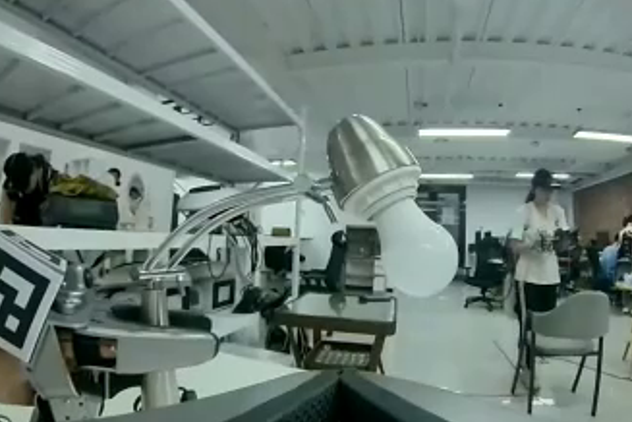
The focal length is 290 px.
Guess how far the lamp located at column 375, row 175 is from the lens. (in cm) ~17 cm
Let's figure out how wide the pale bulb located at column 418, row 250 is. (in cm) ~4 cm
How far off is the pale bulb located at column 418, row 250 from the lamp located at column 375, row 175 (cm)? ~5 cm
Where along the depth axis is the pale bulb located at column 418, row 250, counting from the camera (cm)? ~17 cm
